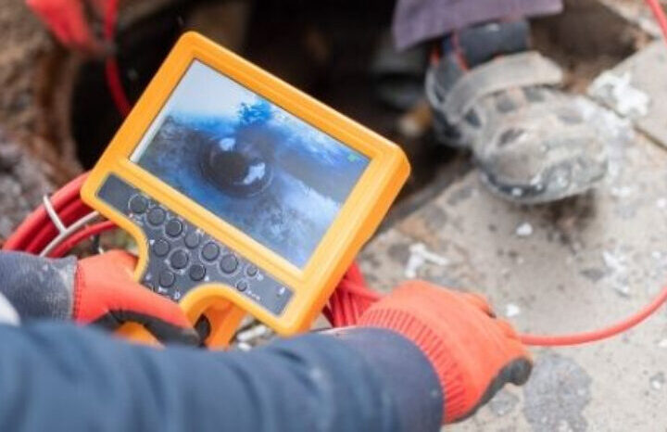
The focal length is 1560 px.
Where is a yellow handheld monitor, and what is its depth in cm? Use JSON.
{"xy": [243, 191], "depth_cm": 122.7}
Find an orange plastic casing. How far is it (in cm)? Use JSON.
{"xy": [268, 260], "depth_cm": 119.6}
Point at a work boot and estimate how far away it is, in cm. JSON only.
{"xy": [513, 115], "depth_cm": 141.5}
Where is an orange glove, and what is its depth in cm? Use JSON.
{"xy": [455, 342], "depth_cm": 113.0}
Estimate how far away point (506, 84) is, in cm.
143.6
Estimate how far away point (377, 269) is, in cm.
144.1
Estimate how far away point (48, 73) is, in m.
1.665
